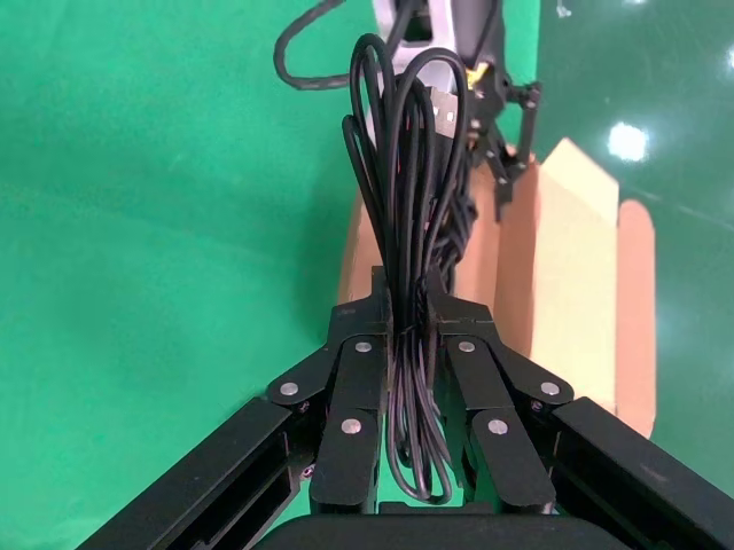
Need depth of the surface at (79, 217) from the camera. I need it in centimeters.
40.8 cm, roughly.
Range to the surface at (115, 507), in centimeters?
Depth: 37.1 cm.
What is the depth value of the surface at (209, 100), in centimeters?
Close to 47.1 cm.
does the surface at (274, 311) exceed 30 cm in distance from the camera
Yes
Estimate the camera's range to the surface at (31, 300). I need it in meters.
Depth: 0.382 m.
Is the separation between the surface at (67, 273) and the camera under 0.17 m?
No
